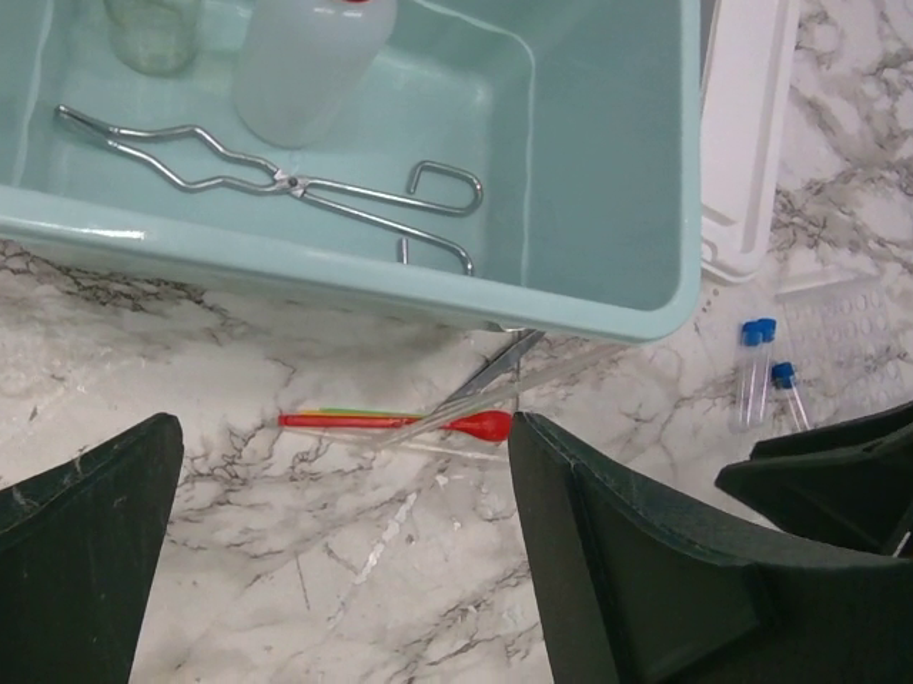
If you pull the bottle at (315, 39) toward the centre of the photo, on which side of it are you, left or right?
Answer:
right
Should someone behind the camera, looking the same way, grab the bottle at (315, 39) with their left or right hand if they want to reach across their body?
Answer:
right
